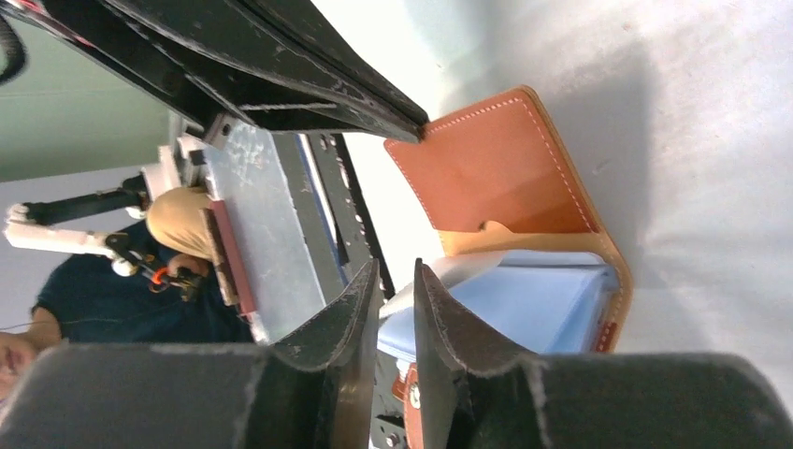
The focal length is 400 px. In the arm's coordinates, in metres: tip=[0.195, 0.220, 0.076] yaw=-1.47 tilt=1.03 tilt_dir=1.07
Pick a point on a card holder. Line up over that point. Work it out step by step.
Card holder: pixel (488, 172)
Spot straight below the gripper: (497, 234)
Offset right in the picture: about 0.001 m
Offset up in the picture: about 0.031 m
Picture right, in the arm's axes = (cos(yaw), sin(yaw)) = (cos(-1.47), sin(-1.47)) = (0.101, -0.995)
Picture up, in the arm's axes = (-sin(yaw), cos(yaw)) = (0.995, 0.101)
Move = offset right * picture right + offset up * picture up = 0.001 * (0.101, -0.995) + 0.031 * (0.995, 0.101) = (0.031, 0.002) m
Goal = tip + move = (0.195, 0.220) + (0.031, 0.002) = (0.226, 0.222) m
Length of the move = sqrt(0.031^2 + 0.002^2) = 0.031 m
Lined up before moving (within 0.02 m)? 0.031 >= 0.02, so no
